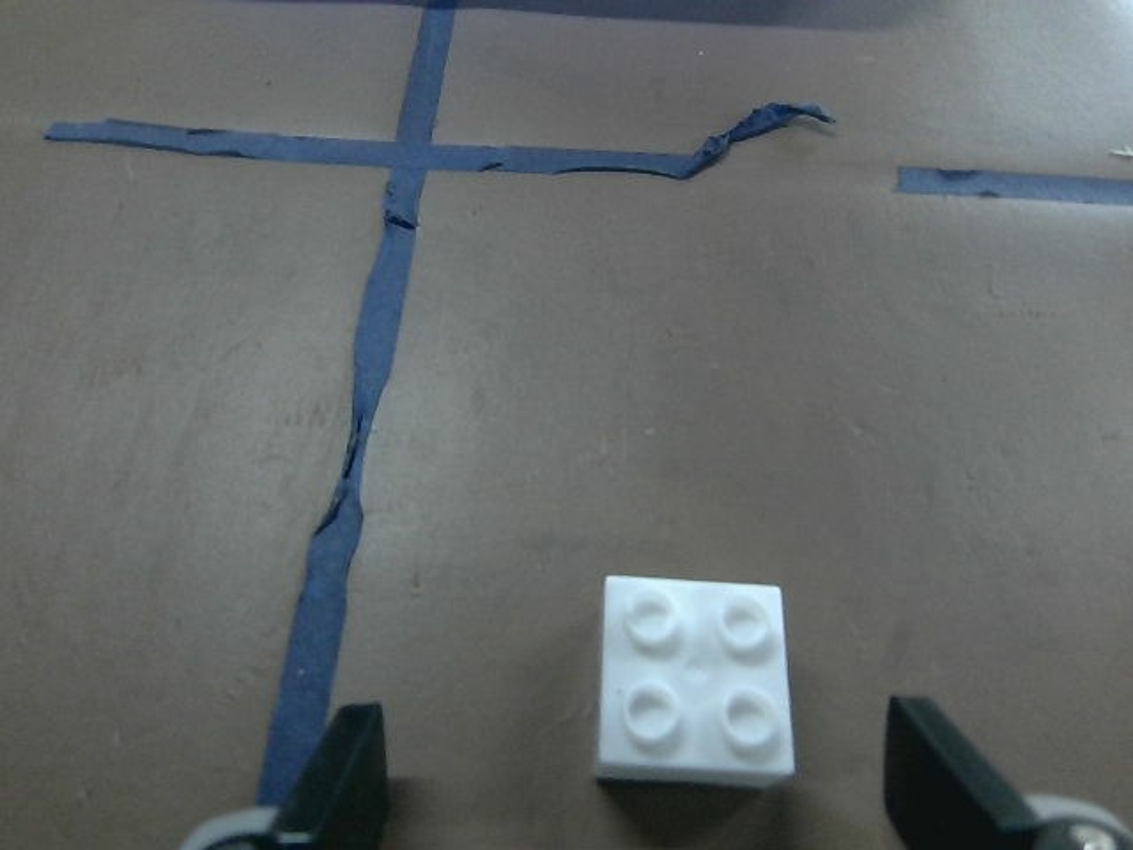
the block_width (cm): 3.1
